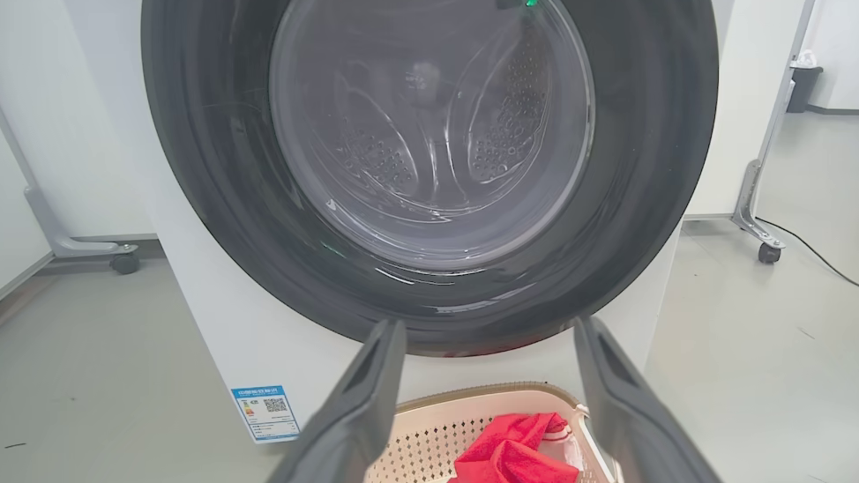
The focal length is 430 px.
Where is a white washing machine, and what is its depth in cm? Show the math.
Pixel: (414, 114)
Edge pixels: (143, 193), (690, 193)
Apparent span = 690 - 143 = 547 px
Physical span ~ 54.2 cm
Depth = focal length * physical span / apparent span = 430 * 54.2 / 547 = 42.6 cm
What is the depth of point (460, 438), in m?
0.561
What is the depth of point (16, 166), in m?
0.896
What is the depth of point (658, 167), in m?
0.397
